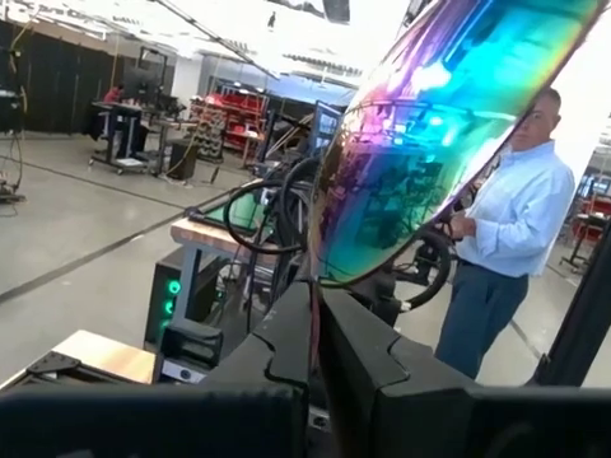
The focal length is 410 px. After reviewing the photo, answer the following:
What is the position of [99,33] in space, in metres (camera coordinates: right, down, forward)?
(-2.327, -2.211, 4.526)

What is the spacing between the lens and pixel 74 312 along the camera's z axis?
2.217 meters

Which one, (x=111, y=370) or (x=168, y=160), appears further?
(x=168, y=160)

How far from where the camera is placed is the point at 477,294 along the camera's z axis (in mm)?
1591

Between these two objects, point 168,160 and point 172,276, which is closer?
point 172,276

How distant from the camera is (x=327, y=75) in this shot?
4.551 m

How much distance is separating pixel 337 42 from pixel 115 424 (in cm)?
483.7

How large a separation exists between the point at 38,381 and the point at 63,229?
9.814 feet

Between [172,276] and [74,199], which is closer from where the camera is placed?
[172,276]

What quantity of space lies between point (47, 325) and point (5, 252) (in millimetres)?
931

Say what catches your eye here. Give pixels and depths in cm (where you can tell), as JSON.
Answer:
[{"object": "person", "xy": [509, 242], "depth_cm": 145.5}, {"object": "iridescent spoon", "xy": [447, 115]}]

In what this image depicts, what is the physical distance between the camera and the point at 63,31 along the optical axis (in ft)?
14.458

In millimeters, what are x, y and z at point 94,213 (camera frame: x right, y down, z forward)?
(-1935, -146, 3672)

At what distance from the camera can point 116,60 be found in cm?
463.9

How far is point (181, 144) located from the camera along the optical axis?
484.2 cm

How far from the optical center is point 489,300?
1580 mm

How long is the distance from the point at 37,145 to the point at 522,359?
222.93 inches

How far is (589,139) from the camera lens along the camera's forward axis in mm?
3895
